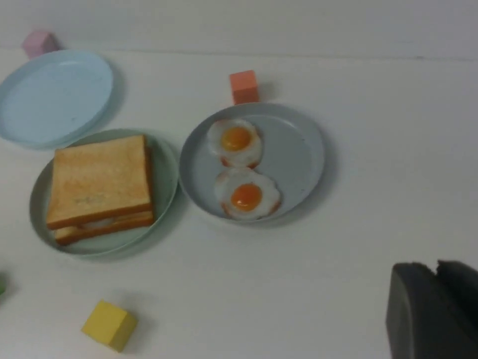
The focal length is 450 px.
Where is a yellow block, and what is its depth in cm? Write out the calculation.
Position in the image: (111, 323)
Edge pixels: (91, 314), (129, 336)
Span in pixels = √((129 - 91)² + (336 - 314)²) = 44 px
Actual span ≈ 4.6 cm
Depth = focal length · actual span / span in pixels = 450 · 4.6 / 44 = 47.0 cm
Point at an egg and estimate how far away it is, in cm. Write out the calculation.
Position in the image: (246, 192)
Edge pixels: (214, 193), (280, 193)
Span in pixels = 280 - 214 = 66 px
Actual span ≈ 8.2 cm
Depth = focal length · actual span / span in pixels = 450 · 8.2 / 66 = 55.9 cm
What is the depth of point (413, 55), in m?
0.661
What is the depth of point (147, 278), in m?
0.519
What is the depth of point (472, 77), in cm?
63.3
